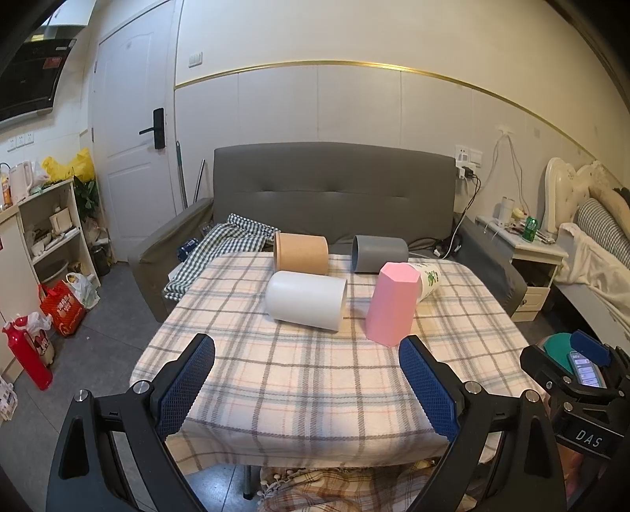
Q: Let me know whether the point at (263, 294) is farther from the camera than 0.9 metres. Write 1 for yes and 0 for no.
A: 0
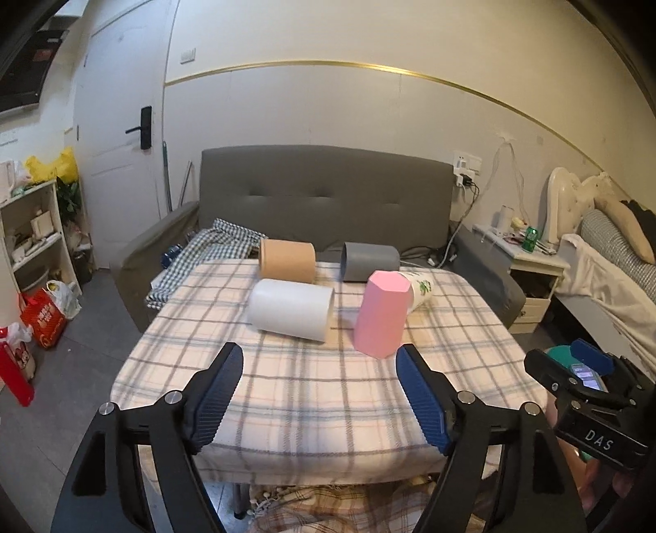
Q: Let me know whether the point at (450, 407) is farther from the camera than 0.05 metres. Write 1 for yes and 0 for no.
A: 1
